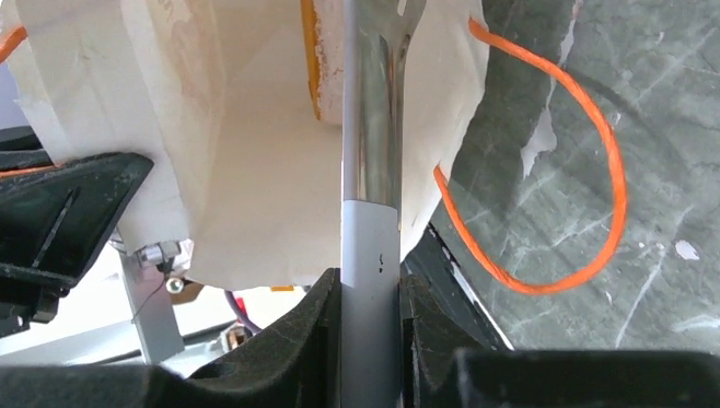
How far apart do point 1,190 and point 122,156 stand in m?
0.053

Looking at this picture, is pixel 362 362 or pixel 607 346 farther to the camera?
pixel 607 346

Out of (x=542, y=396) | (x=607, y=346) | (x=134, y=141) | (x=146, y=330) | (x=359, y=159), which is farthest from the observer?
(x=146, y=330)

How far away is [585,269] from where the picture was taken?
19.5cm

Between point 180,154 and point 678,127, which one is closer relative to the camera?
point 678,127

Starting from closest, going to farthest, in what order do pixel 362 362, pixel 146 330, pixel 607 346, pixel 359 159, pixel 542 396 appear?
pixel 542 396 → pixel 362 362 → pixel 359 159 → pixel 607 346 → pixel 146 330

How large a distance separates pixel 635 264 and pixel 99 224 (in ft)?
0.860

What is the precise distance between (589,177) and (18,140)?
11.45 inches

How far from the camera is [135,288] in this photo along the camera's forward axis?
101.1 centimetres

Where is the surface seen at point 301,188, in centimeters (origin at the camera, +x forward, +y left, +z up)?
(27.6, 3.3, 0.9)

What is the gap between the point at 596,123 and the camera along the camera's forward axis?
177mm

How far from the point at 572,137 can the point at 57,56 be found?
21.8cm

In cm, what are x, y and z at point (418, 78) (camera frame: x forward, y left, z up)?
(22.1, -2.8, 5.8)

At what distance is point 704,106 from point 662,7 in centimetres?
3.5

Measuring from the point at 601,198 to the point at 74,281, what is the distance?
27.0cm

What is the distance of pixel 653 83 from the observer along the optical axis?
153mm

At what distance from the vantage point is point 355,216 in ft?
0.443

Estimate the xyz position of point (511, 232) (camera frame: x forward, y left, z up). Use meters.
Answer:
(0.255, -0.083, -0.016)

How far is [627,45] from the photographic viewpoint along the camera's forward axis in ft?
0.525

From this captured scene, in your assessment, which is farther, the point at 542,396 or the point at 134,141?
the point at 134,141

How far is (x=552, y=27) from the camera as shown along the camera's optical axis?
0.633 feet

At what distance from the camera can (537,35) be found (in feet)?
0.663

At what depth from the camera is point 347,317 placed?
0.102 metres
